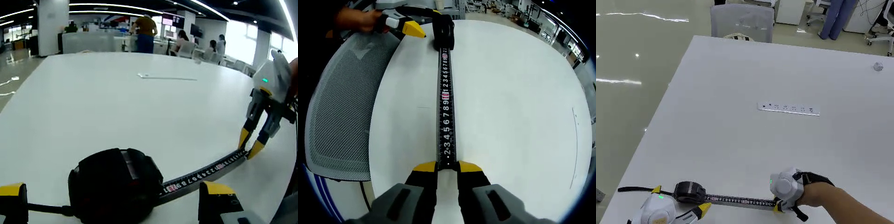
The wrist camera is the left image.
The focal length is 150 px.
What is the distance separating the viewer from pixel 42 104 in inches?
11.29

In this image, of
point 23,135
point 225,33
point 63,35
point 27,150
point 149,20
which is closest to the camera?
point 27,150

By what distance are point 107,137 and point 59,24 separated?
574.4 centimetres

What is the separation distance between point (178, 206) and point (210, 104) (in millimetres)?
359

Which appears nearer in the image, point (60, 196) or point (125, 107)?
point (60, 196)

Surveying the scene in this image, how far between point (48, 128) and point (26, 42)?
20.439 feet

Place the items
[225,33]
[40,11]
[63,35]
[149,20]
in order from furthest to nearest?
[225,33]
[40,11]
[149,20]
[63,35]

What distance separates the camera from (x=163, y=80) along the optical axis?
570mm

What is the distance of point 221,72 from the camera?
3.591 feet

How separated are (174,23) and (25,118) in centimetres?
412.5

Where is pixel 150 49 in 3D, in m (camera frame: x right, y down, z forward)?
(0.073, -1.272, 2.822)

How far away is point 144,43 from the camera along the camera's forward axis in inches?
106.93

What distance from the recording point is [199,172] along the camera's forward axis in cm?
20.0

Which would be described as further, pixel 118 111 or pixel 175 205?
pixel 118 111

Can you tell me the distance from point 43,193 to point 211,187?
0.605 feet

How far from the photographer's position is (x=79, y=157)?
192mm

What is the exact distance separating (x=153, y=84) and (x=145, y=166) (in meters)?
0.424

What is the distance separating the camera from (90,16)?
190.29 inches

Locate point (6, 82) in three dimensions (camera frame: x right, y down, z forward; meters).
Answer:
(-3.133, -0.715, 2.069)

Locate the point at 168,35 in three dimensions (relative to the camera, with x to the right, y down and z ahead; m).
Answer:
(0.602, -2.018, 3.541)

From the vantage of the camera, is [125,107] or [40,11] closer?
[125,107]

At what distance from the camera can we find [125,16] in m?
5.295

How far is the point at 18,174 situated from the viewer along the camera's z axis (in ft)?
0.427
